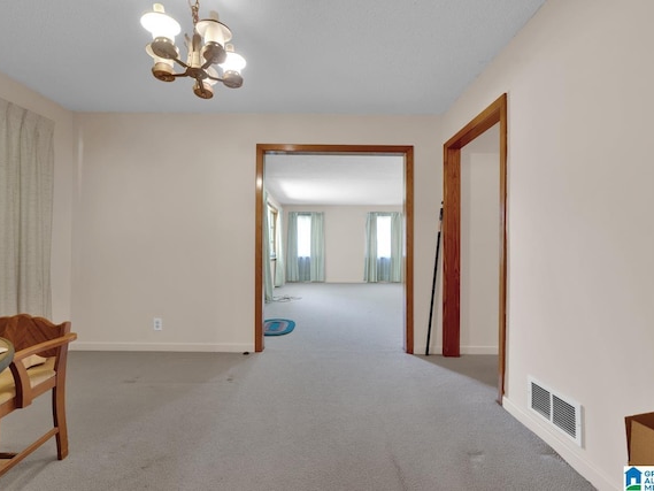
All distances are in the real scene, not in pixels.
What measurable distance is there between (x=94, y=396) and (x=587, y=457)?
279 centimetres

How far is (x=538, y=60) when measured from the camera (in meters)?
1.61

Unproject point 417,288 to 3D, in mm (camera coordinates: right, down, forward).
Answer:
(861, 405, 2815)

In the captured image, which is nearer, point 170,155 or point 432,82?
point 432,82

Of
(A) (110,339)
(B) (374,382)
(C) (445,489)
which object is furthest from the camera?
(A) (110,339)

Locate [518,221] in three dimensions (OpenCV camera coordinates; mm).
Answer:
(1139, -144, 1772)

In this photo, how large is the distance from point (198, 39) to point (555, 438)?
262cm

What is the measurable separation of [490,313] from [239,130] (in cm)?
296

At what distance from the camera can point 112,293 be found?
9.13ft

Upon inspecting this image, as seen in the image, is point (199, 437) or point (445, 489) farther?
point (199, 437)

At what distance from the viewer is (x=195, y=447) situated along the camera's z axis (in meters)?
1.46

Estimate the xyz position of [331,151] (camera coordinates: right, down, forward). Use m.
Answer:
(0.04, -0.91, 2.83)

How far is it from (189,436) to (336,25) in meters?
2.41

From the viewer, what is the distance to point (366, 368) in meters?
2.47

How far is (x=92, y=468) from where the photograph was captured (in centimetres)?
131

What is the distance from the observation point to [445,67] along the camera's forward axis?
2.10 m

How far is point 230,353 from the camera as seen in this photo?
9.06 ft

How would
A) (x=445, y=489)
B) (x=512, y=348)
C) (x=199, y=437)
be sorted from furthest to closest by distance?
1. (x=512, y=348)
2. (x=199, y=437)
3. (x=445, y=489)

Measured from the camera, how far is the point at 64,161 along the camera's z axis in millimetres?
2713

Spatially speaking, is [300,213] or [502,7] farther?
[300,213]

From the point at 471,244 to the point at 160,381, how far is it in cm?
287

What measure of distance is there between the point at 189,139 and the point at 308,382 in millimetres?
2447

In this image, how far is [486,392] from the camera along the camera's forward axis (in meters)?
2.08
